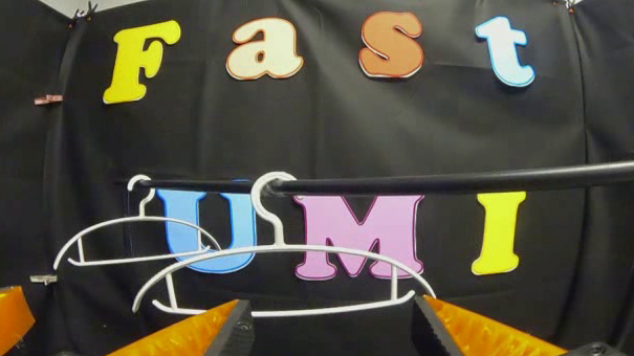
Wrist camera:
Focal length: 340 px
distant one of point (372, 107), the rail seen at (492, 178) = Point (372, 107)
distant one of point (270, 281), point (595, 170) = Point (270, 281)
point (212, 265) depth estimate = 87cm
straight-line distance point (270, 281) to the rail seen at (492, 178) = 74cm
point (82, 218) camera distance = 87cm
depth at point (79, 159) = 88cm
